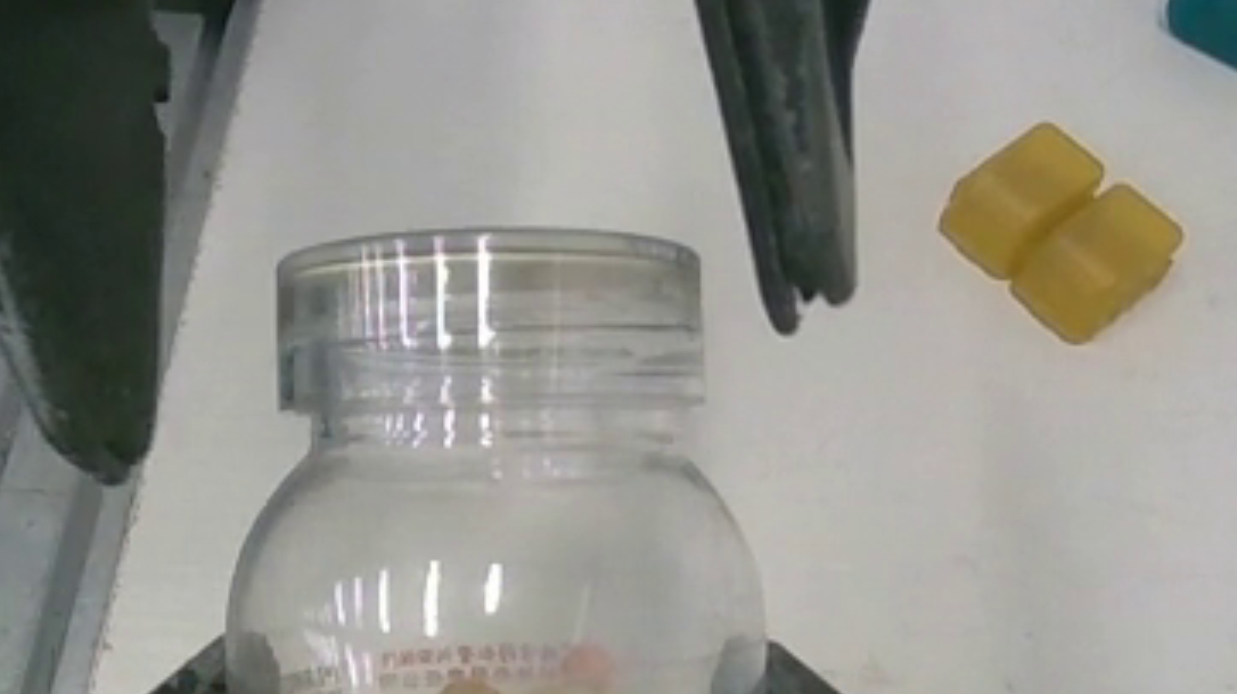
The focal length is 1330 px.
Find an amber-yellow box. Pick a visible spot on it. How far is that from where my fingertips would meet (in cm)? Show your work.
Where the fingertips would meet: at (504, 673), depth ~ 14.9 cm
Amber-yellow box: at (1061, 234), depth ~ 38.1 cm
Ahead = object depth - fingertip depth = 38.1 - 14.9 = 23.2 cm
Right of the fingertips ~ 15.8 cm
Down from the fingertips ~ -9.9 cm
Total distance = sqrt(ahead**2 + right**2 + down**2) = sqrt(23.2**2 + 15.8**2 + (-9.9)**2) = 29.8 cm
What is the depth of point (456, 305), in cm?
10.6
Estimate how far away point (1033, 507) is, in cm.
36.4
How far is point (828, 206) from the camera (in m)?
0.115
